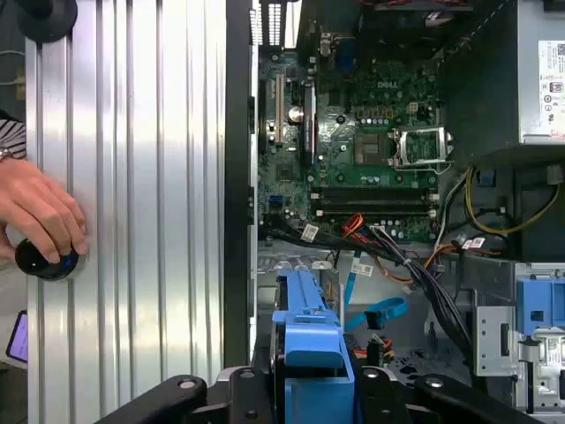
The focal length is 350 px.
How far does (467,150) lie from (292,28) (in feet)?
0.81

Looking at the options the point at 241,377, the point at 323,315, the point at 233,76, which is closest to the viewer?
the point at 241,377

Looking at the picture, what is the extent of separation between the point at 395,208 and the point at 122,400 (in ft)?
1.42

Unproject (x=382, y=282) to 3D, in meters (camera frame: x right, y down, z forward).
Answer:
(0.135, 0.087, 0.460)

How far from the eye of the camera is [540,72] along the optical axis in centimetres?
31.2

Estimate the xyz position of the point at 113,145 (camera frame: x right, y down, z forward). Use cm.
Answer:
(-22.0, -9.3, 45.9)

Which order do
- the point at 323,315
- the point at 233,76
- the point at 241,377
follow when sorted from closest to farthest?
the point at 241,377 → the point at 323,315 → the point at 233,76

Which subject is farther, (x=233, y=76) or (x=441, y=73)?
(x=441, y=73)

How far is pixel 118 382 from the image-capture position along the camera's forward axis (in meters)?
0.46

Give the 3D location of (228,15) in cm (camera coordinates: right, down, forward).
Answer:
(-4.3, -16.4, 28.5)

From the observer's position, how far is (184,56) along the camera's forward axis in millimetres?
464

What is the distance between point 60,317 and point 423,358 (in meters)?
0.47

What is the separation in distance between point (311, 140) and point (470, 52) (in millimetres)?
210

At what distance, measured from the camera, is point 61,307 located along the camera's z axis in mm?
455

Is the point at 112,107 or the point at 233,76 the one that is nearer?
the point at 233,76

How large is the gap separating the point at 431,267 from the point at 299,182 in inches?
7.57

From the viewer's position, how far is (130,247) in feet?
1.50

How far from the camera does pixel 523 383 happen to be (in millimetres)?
306

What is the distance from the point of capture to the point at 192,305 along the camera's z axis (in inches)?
18.17

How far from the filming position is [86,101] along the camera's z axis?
1.507 feet

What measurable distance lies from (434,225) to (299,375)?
38.6cm

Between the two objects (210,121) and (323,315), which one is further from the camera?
(210,121)

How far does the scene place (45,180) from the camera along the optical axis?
429mm
